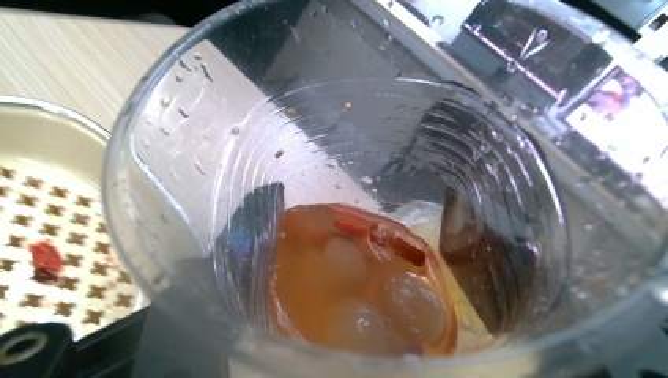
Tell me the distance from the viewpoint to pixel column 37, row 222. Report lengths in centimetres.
Approximately 15.5 cm.
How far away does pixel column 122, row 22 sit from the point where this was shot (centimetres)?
48.4 cm from the camera.
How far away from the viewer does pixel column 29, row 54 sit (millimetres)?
355 mm from the camera.
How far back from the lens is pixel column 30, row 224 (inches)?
Estimated at 6.0 in.
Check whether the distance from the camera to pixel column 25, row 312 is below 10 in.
Yes.
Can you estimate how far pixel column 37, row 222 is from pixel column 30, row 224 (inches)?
Around 0.1 in, point to point.
